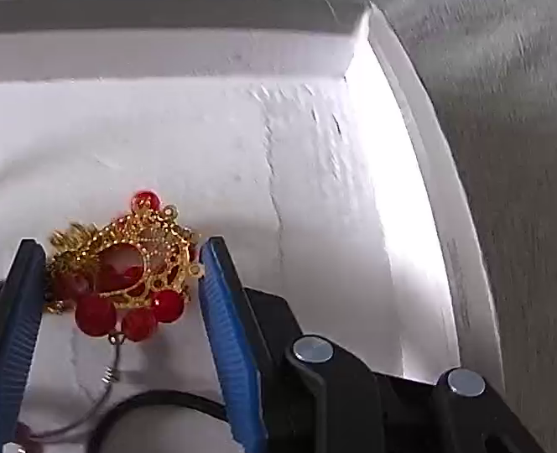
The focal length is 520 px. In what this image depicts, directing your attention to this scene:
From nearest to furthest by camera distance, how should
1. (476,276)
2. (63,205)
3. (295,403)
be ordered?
(295,403) → (476,276) → (63,205)

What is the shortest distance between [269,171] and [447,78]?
9.7 cm

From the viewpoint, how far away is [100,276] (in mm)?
120

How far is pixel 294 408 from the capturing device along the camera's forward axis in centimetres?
7.9

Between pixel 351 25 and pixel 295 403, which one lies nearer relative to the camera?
pixel 295 403

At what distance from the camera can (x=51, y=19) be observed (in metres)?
0.146

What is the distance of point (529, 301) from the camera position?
0.515ft

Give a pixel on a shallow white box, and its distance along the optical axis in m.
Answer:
(419, 117), 0.140 m

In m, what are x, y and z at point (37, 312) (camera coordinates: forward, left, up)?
(0.103, 0.051, -0.020)

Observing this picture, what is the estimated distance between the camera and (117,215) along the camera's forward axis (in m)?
0.146

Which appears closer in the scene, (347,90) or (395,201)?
(395,201)

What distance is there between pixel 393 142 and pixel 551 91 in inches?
4.63

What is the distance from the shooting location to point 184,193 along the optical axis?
0.501ft

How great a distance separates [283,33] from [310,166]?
45 mm

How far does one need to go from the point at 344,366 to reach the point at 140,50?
126mm

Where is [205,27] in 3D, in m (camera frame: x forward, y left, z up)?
(0.157, 0.022, 0.064)

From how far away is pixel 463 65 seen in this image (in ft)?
0.690

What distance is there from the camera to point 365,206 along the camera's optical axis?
15.9 cm
